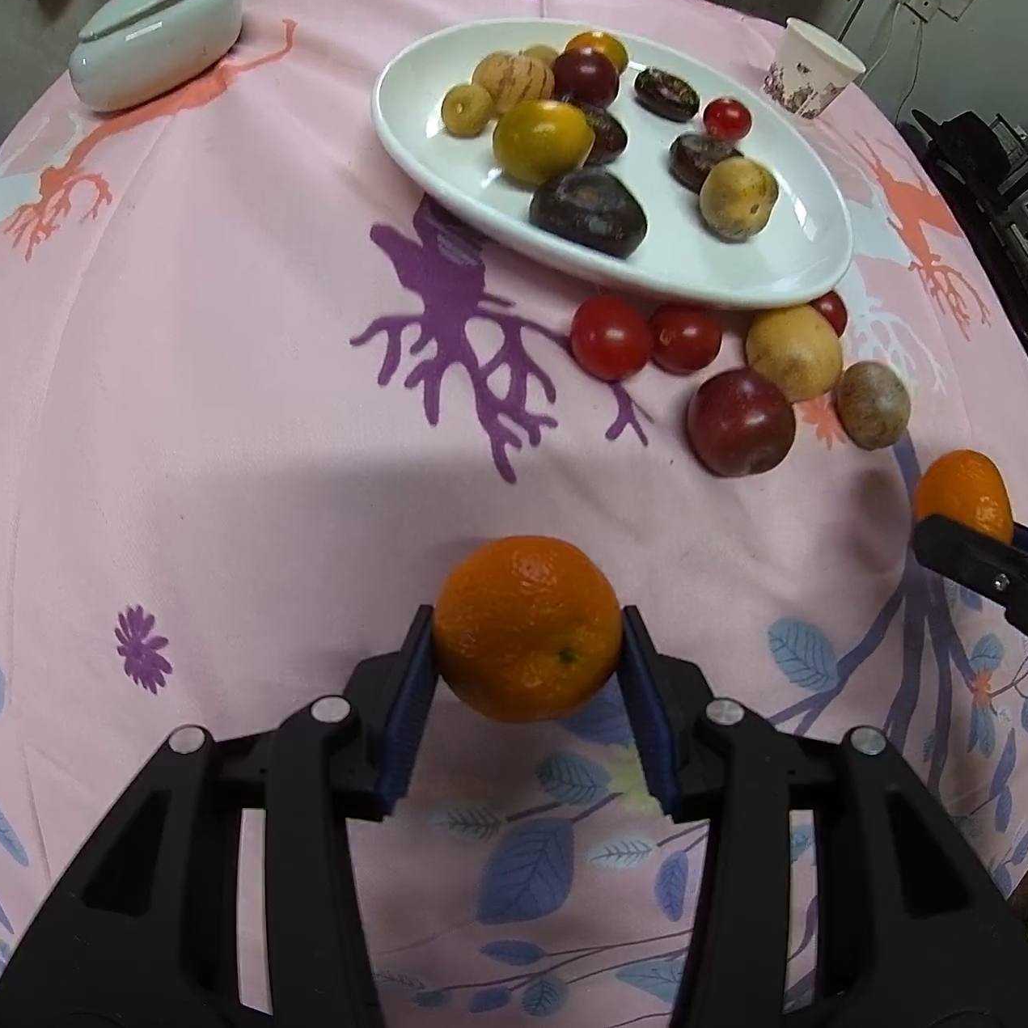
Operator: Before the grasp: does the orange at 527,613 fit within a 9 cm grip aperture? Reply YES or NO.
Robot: YES
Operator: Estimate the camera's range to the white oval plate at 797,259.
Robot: The camera is 20.6 cm from the white oval plate at 797,259.
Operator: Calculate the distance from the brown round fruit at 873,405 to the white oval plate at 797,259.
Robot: About 8.5 cm, straight-line.
